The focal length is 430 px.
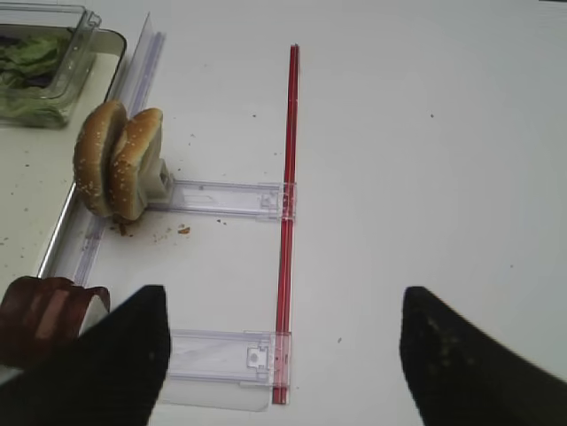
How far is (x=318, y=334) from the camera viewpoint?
0.335m

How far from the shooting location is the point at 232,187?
0.407 meters

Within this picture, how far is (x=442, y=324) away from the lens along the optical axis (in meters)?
0.094

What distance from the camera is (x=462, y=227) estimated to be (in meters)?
0.397

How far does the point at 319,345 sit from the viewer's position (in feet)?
1.084

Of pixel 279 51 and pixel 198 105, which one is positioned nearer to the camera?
pixel 198 105

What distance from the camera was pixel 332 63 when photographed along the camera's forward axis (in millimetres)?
516

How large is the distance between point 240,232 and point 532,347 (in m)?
0.250

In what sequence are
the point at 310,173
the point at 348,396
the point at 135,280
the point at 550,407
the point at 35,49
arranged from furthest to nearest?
1. the point at 35,49
2. the point at 310,173
3. the point at 135,280
4. the point at 348,396
5. the point at 550,407

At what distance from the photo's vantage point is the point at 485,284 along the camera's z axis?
0.366m

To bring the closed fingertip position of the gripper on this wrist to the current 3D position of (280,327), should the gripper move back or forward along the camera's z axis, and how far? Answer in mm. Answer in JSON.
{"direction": "forward", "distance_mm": 217}

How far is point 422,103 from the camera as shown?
1.592 feet

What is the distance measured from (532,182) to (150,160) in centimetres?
36.2

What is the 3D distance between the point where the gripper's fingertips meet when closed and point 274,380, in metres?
0.218

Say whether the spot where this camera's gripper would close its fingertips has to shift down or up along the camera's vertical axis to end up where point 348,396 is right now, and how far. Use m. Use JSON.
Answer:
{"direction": "down", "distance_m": 0.108}

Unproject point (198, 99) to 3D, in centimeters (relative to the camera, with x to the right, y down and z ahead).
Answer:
(-9.5, -10.8, 47.0)

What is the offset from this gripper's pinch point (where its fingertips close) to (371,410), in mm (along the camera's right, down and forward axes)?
(60, 115, 188)

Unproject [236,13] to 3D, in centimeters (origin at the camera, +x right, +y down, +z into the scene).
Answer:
(-6.4, -23.8, 55.9)

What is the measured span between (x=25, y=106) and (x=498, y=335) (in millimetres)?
466

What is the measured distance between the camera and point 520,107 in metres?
0.489

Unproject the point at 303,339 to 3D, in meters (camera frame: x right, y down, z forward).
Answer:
(0.013, 0.107, 0.332)

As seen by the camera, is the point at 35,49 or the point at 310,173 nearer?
the point at 310,173

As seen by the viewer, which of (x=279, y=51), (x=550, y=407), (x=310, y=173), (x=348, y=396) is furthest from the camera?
(x=279, y=51)

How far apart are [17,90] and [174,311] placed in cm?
25.8

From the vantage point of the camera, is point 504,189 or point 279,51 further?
point 279,51

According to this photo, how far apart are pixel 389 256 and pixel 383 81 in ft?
0.744

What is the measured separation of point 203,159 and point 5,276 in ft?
0.626
